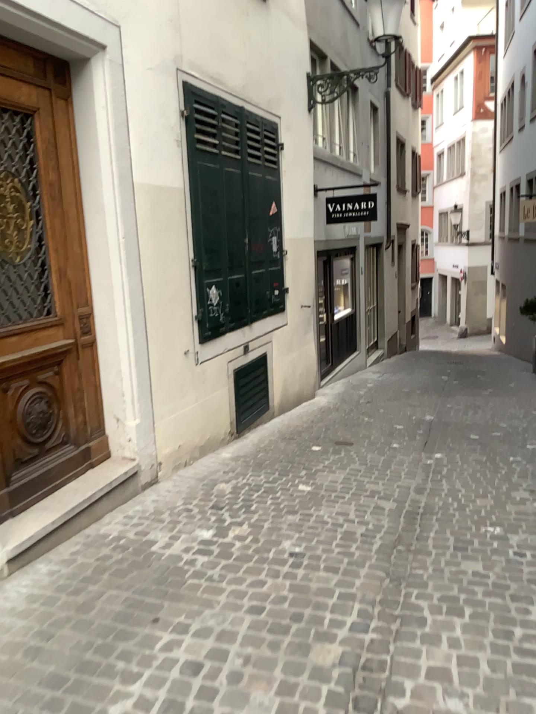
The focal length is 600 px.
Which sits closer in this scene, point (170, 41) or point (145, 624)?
point (145, 624)

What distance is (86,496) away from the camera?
353cm

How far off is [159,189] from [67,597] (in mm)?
2670

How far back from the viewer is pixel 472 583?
112 inches

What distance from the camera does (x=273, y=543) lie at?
3.31 metres

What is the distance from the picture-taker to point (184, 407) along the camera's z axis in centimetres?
462

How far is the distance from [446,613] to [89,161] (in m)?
3.16

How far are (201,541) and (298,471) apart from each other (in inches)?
54.9

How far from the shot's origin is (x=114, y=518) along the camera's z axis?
3607 millimetres

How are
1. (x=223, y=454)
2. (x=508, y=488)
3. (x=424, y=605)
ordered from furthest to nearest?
(x=223, y=454), (x=508, y=488), (x=424, y=605)

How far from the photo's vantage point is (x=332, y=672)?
2227mm

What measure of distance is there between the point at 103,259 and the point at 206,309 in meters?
1.23

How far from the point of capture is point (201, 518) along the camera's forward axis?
12.0 feet

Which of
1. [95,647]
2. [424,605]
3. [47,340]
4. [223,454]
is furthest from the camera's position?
[223,454]

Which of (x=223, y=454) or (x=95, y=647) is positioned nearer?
(x=95, y=647)

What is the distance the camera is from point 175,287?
4410mm

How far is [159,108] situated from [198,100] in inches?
25.0

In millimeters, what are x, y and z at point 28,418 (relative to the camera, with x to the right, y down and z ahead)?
(-1370, 361, 3383)

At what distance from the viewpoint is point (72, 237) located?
3.69 metres

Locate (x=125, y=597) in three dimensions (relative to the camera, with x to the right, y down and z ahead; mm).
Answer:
(-664, 1121, 2756)

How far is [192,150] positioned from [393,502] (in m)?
3.00

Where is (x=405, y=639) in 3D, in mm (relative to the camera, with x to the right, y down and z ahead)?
(551, 1155, 2420)

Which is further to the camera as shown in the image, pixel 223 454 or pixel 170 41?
pixel 223 454
